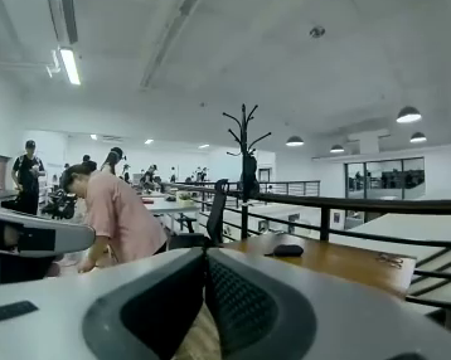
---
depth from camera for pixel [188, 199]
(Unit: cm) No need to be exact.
279 cm
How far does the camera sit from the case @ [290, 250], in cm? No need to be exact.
108 cm
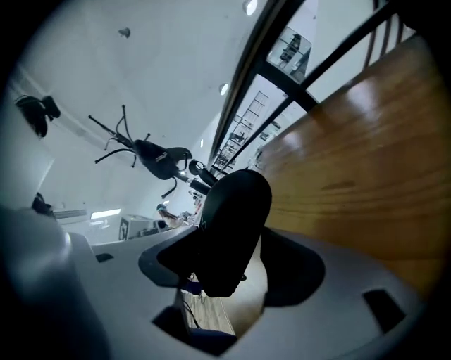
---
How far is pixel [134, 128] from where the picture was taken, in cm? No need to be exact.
234 cm
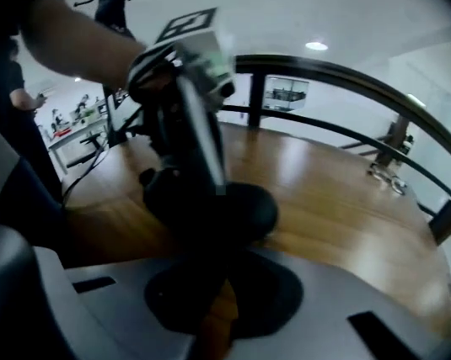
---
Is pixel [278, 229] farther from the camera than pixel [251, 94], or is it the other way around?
pixel [251, 94]
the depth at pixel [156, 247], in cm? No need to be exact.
12 cm
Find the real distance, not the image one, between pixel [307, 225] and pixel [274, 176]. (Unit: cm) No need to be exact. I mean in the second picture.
19 cm
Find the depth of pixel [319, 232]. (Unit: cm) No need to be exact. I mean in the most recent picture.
12 cm
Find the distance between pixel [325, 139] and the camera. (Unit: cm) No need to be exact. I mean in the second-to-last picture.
17 cm
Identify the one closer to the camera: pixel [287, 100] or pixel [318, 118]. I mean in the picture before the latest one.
pixel [318, 118]
